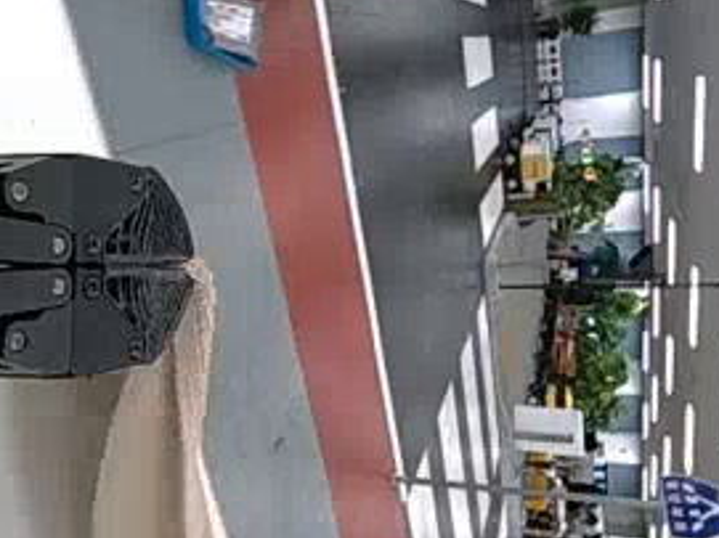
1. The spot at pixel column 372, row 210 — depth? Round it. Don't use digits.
three hundred thirty-five centimetres
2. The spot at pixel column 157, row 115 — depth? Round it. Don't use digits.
one hundred seventy-two centimetres
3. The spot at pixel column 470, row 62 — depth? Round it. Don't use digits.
six hundred thirty-five centimetres
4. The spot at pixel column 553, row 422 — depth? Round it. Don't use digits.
seven hundred thirty-nine centimetres
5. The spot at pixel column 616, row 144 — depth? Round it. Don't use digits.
one thousand seventy-one centimetres
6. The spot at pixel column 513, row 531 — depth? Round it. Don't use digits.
seven hundred eighty-six centimetres
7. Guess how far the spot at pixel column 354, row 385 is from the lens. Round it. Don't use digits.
three hundred two centimetres
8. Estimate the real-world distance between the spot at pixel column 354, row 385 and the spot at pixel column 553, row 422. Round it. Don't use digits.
five hundred twenty-six centimetres
